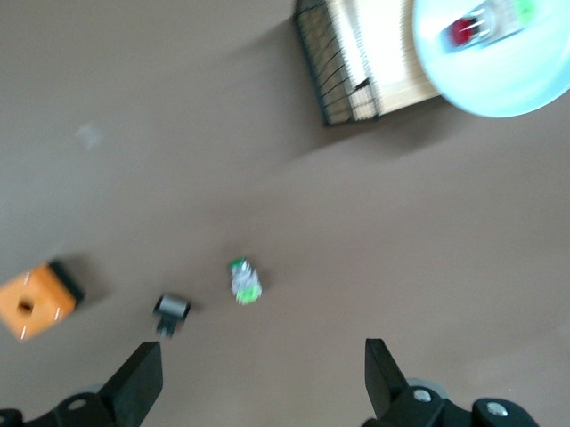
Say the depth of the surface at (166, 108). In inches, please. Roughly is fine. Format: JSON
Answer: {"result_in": 19}
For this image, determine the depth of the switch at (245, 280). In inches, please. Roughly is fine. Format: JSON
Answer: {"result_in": 21}
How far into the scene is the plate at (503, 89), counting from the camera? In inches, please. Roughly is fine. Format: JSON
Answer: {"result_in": 14}
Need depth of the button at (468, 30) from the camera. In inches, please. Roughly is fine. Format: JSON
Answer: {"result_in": 13}
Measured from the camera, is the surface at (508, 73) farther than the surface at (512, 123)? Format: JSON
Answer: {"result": false}
